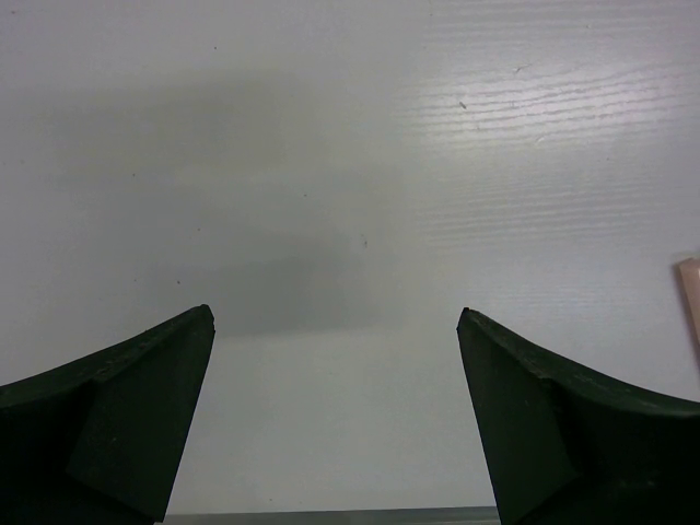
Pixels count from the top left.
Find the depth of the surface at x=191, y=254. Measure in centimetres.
I'd estimate 26.3cm.

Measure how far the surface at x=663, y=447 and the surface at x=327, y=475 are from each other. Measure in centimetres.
Around 30.2cm, point to point.

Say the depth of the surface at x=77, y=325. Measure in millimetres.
Roughly 281mm from the viewpoint.

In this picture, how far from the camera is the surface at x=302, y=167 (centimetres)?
Somewhere near 24.5cm.

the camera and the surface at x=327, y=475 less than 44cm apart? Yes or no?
yes

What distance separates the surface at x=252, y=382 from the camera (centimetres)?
It's 29.2cm away.

